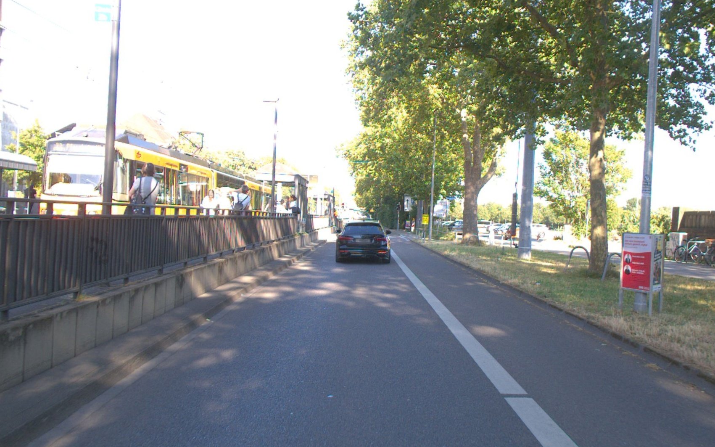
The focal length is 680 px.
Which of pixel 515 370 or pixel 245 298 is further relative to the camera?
pixel 245 298

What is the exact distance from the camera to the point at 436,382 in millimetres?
6347

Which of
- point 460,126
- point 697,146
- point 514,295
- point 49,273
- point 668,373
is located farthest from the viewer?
point 460,126

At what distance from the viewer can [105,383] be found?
19.6ft

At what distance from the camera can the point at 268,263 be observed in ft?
64.5

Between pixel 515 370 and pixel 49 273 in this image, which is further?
pixel 515 370

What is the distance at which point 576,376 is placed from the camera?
671cm

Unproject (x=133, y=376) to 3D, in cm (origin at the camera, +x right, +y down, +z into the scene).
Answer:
(-208, 136, 638)

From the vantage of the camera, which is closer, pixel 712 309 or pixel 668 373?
pixel 668 373

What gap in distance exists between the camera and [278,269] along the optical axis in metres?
18.5

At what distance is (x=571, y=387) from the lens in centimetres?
629

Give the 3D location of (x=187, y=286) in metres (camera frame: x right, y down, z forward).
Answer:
(-2.65, 0.95, 10.67)

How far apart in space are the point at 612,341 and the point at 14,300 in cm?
684

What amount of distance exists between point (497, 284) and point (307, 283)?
14.8 ft

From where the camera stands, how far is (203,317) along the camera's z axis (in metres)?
9.74

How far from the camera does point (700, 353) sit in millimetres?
7002

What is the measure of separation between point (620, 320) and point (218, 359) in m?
5.50

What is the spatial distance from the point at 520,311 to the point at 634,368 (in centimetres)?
435

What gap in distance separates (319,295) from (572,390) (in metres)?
7.33

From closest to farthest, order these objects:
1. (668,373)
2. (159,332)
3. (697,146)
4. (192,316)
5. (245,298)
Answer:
(668,373) < (159,332) < (192,316) < (245,298) < (697,146)

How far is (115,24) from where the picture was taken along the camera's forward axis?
807 centimetres

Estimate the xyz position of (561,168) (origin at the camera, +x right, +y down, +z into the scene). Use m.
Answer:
(18.22, -4.67, 60.16)

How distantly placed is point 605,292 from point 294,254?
13.7 meters
